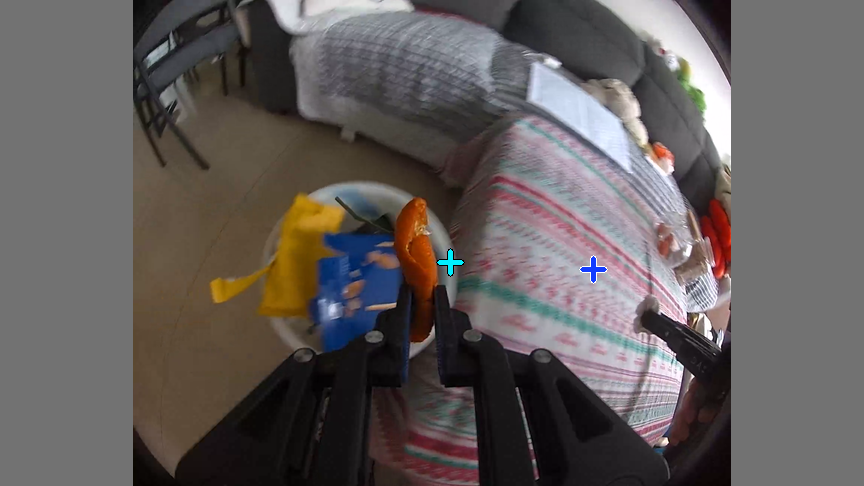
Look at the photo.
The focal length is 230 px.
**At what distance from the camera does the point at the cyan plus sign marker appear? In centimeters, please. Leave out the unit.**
21.9

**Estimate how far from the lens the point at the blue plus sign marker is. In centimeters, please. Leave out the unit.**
24.8

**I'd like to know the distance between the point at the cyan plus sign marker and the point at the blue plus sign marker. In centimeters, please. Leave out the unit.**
21.0

